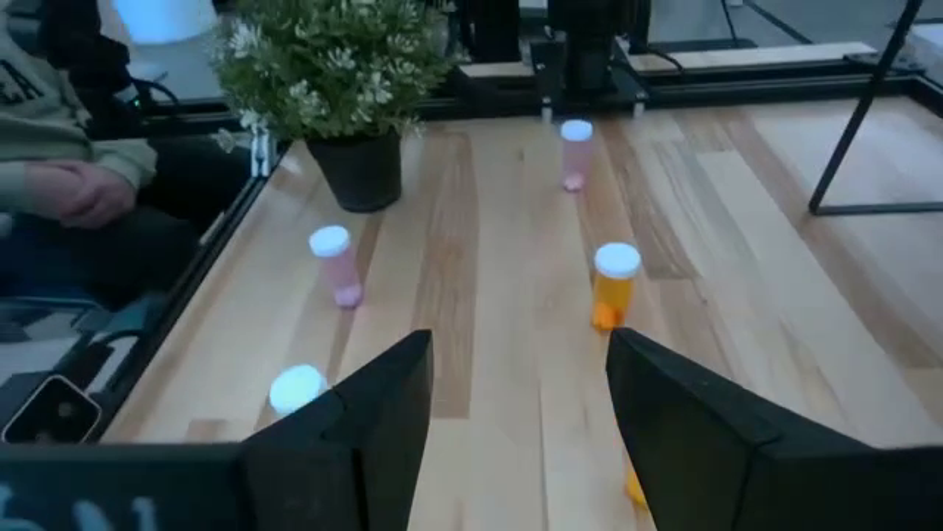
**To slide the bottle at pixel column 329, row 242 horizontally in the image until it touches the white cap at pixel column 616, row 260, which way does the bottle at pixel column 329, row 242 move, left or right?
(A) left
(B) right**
B

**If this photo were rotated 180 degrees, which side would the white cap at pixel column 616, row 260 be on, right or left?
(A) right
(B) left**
B

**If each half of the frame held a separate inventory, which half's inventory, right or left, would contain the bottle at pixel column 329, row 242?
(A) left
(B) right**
A

